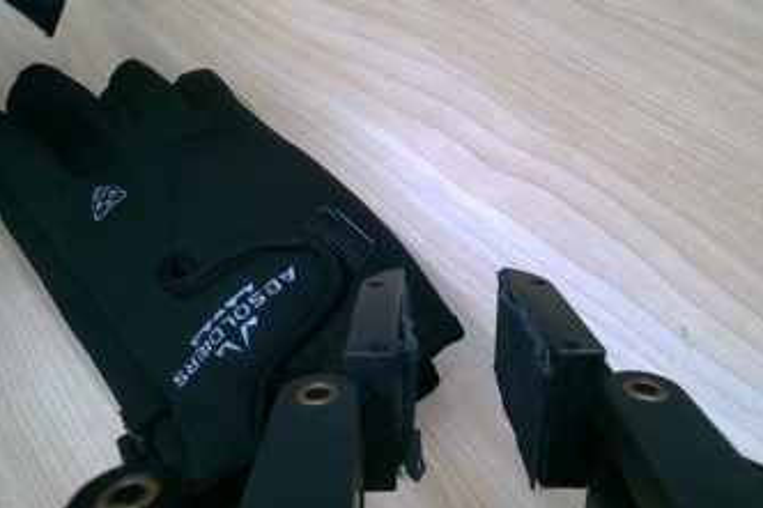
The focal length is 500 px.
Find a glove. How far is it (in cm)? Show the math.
Location: (198, 242)
Edges: (69, 323), (324, 172)
Span in the image = √((324 - 69)² + (323 - 172)²) = 296 px
Physical span ≈ 9.9 cm
Depth = focal length · physical span / span in the image = 500 · 9.9 / 296 = 16.7 cm
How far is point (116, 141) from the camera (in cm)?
19.4
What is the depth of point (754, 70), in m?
0.219
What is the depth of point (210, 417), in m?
0.140
